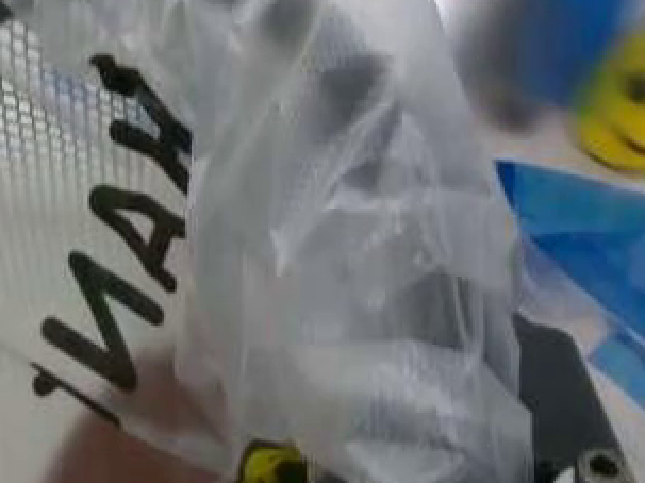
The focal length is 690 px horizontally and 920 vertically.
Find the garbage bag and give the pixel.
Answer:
[305,290]

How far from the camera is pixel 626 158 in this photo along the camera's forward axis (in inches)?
13.91

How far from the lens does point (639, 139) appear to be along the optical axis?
34.9cm

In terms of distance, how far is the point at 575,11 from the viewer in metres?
0.351

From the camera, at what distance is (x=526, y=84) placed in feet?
1.200

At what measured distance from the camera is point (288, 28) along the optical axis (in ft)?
0.394

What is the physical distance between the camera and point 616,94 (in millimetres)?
352
